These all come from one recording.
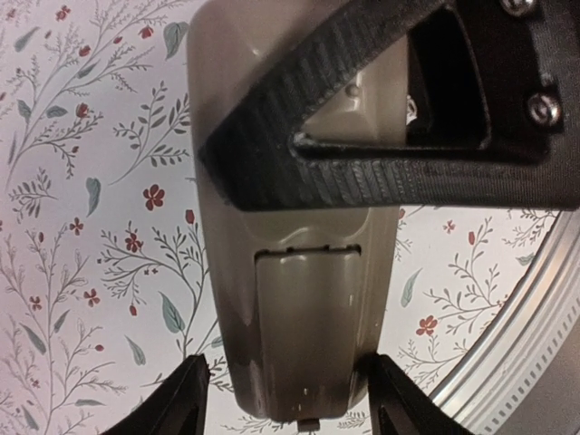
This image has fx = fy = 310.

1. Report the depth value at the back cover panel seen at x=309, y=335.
7.4 centimeters
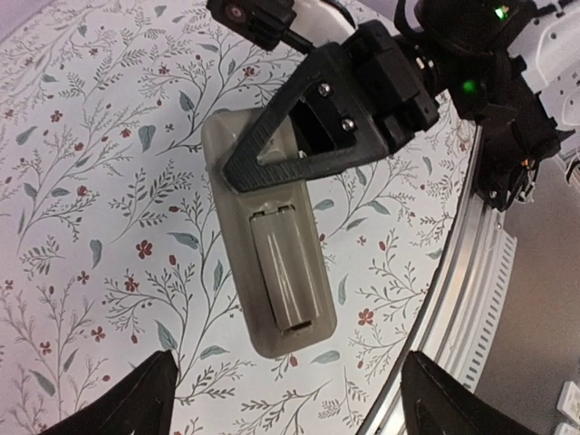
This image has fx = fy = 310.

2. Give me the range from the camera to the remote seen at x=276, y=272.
14.6 centimeters
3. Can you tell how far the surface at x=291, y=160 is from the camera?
14.5 centimeters
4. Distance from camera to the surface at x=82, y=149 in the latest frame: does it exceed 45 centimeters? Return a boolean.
false
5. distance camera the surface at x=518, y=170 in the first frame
4.8 centimeters
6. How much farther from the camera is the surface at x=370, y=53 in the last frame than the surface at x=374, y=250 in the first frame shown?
7.0 centimeters
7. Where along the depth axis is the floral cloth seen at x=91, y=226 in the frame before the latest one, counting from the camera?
19.5 centimeters
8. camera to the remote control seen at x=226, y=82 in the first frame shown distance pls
5.5 centimeters
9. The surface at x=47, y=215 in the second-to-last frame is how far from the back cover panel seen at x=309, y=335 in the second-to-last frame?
22.7 centimeters
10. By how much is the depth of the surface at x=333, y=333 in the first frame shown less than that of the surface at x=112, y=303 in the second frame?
17.0 centimeters
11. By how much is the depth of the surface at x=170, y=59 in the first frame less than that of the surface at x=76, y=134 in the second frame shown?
8.4 centimeters
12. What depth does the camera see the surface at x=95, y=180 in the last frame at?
27.3 centimeters
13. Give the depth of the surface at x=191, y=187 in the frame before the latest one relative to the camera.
20.1 centimeters
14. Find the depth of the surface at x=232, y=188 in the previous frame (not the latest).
5.5 centimeters
